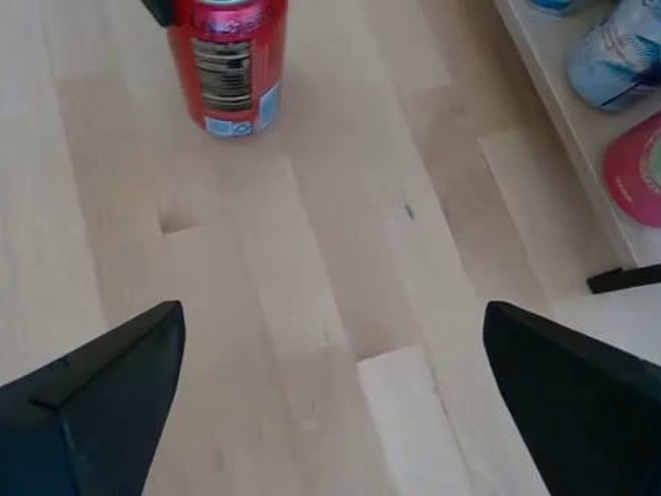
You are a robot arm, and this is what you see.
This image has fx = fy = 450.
Query: Is 61 cm more than the distance from the fingertips to the slim blue-and-silver canned beverage at 658,36? Write 1 for yes and 0 for no.
Result: 1
Query: Is 10 cm more than the distance from the fingertips to the red can at 226,33? Write 1 for yes and 0 for no.
Result: 0
